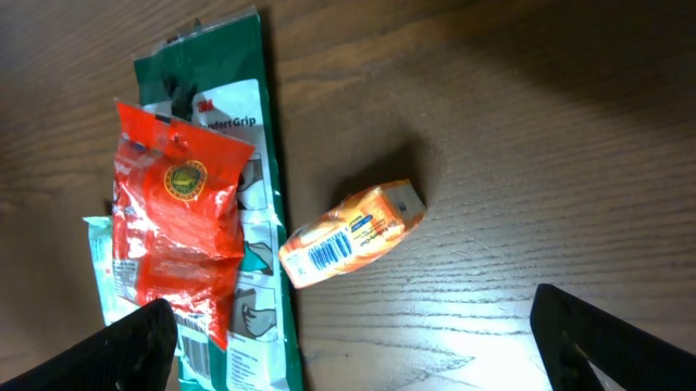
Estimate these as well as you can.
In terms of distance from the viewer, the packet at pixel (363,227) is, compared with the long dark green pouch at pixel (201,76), closer.
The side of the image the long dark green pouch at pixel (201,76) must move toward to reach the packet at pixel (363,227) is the right.
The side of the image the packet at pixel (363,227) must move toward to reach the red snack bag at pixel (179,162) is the left.
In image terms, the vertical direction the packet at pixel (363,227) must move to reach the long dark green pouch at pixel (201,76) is up.
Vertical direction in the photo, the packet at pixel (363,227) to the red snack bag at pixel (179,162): up.
